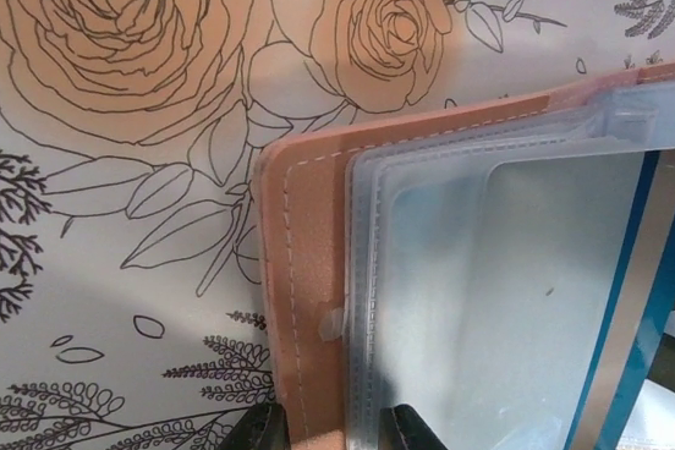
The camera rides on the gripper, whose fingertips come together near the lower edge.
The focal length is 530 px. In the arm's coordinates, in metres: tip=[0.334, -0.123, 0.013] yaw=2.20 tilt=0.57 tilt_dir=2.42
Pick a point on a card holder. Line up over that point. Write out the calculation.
Card holder: at (305, 268)
Where the gripper would land: (322, 421)
Error right in the picture ≈ -0.003 m
Error up in the picture ≈ 0.030 m
Picture right, in the arm's axes = (cos(yaw), sin(yaw)) = (cos(2.20), sin(2.20)) = (-0.589, 0.808)
Picture up, in the arm's axes = (-sin(yaw), cos(yaw)) = (-0.808, -0.589)
Move = error right × picture right + error up × picture up = -0.003 × (-0.589, 0.808) + 0.030 × (-0.808, -0.589) = (-0.022, -0.020) m
Goal = tip + move = (0.334, -0.123) + (-0.022, -0.020) = (0.312, -0.143) m
Distance to move = √((-0.022)² + (-0.020)²) = 0.030 m
Already lined up (within 0.02 m)? 0.030 ≥ 0.02, so no
